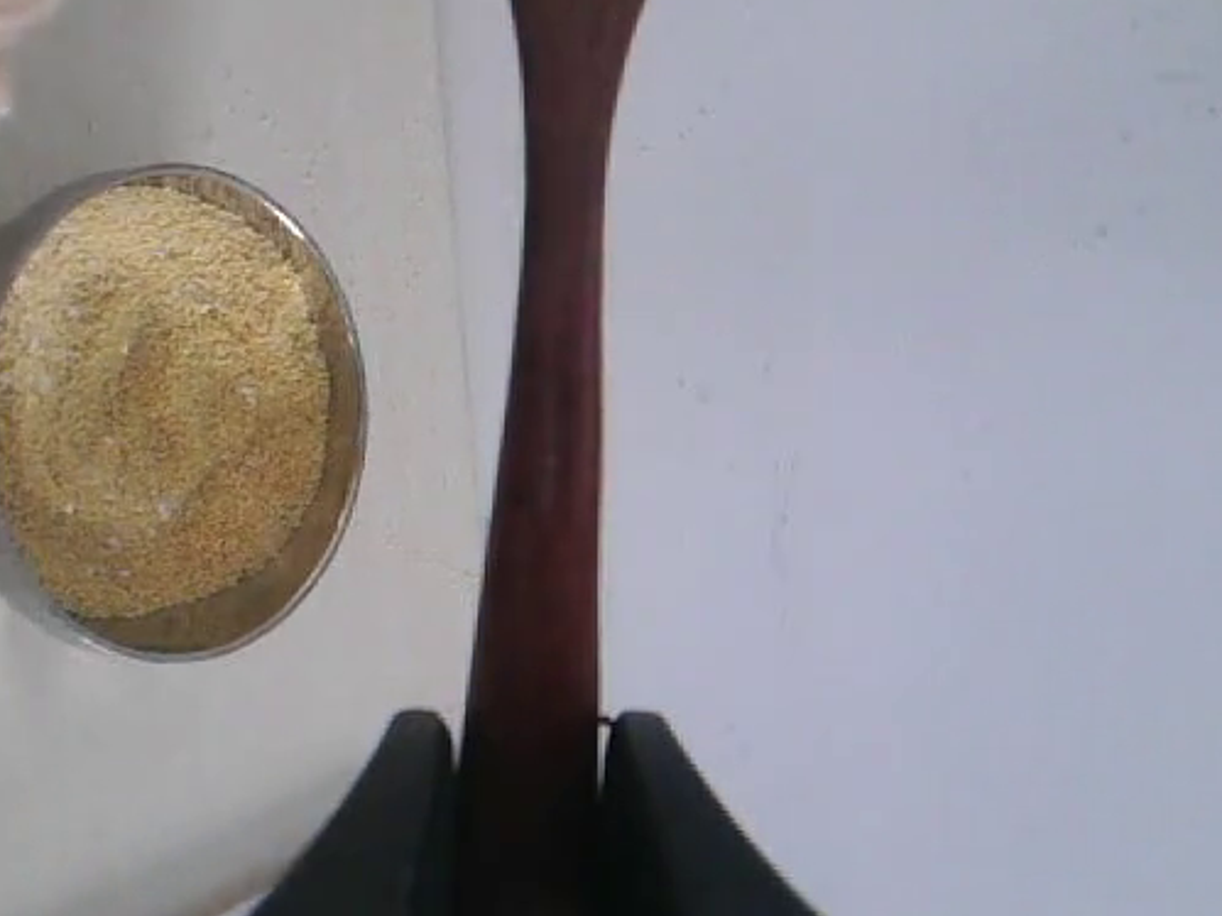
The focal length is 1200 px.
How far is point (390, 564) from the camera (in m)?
0.519
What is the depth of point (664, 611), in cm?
53.2
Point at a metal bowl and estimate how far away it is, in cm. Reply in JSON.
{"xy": [214, 625], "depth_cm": 36.3}
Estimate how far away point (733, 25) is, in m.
0.454
